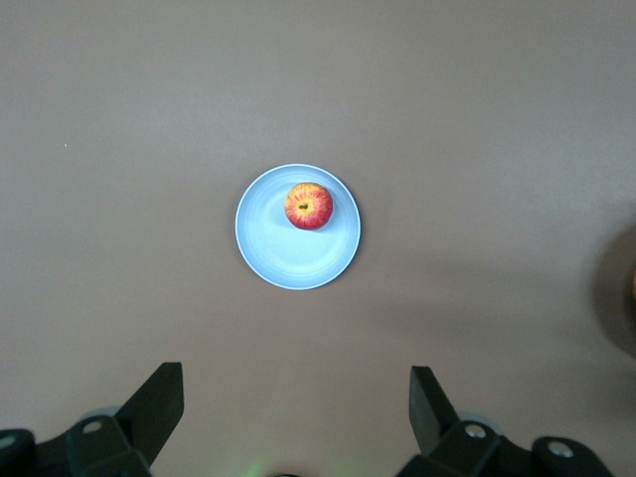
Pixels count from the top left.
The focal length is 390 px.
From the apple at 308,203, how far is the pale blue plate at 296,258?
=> 11.1 cm.
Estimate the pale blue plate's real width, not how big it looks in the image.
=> 19.9 cm.
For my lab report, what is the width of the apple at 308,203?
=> 7.0 cm.
